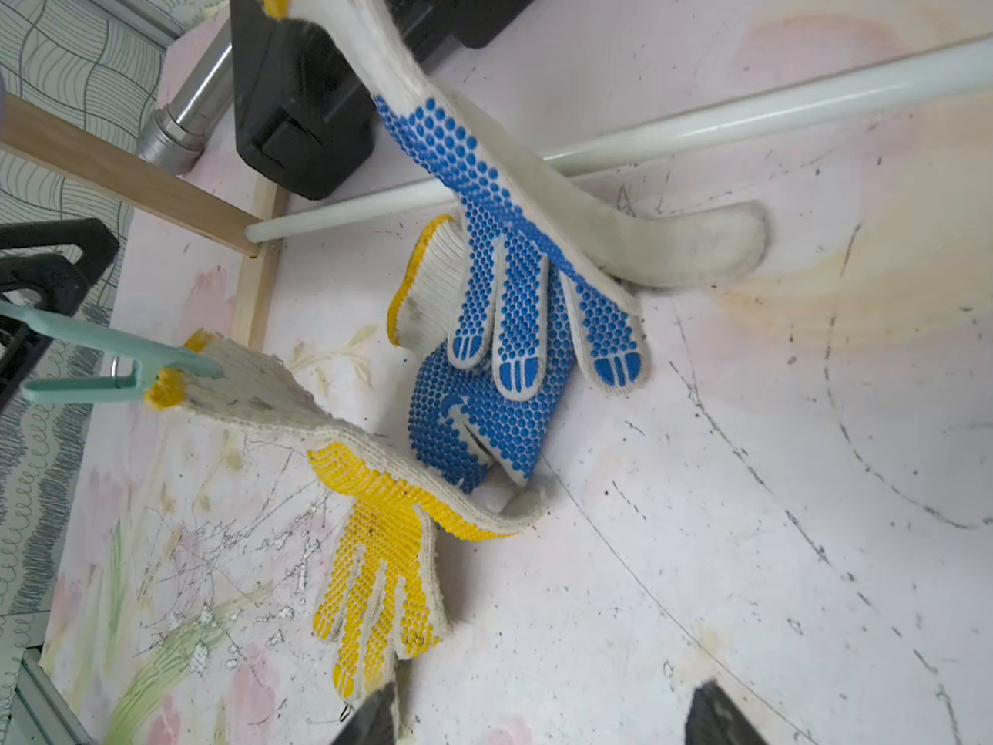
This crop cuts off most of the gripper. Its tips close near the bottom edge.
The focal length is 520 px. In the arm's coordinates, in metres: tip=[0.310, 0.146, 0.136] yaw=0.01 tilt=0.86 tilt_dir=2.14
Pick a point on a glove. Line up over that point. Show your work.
Glove: pixel (382, 615)
Going straight down, the gripper lands at: (711, 637)
Error right in the picture ≈ -0.168 m
Error up in the picture ≈ -0.001 m
Picture right, in the arm's axes = (cos(yaw), sin(yaw)) = (cos(0.01), sin(0.01)) = (1.000, 0.010)
Picture up, in the arm's axes = (-sin(yaw), cos(yaw)) = (-0.010, 1.000)
Move = error right × picture right + error up × picture up = -0.168 × (1.000, 0.010) + (-0.001) × (-0.010, 1.000) = (-0.168, -0.003) m
Goal = tip + move = (0.310, 0.146) + (-0.168, -0.003) = (0.142, 0.143) m
Length of the move = √((-0.168)² + (-0.003)²) = 0.168 m
Lined up before the move (within 0.02 m)? 0.168 ≥ 0.02, so no
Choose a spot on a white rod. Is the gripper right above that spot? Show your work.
White rod: pixel (921, 75)
Going straight down, the gripper lands at: (711, 637)
Error right in the picture ≈ 0.088 m
Error up in the picture ≈ 0.174 m
Picture right, in the arm's axes = (cos(yaw), sin(yaw)) = (cos(0.01), sin(0.01)) = (1.000, 0.010)
Picture up, in the arm's axes = (-sin(yaw), cos(yaw)) = (-0.010, 1.000)
Move = error right × picture right + error up × picture up = 0.088 × (1.000, 0.010) + 0.174 × (-0.010, 1.000) = (0.086, 0.175) m
Goal = tip + move = (0.310, 0.146) + (0.086, 0.175) = (0.396, 0.321) m
Length of the move = √(0.086² + 0.175²) = 0.195 m
Lined up (within 0.02 m)? 0.195 ≥ 0.02, so no
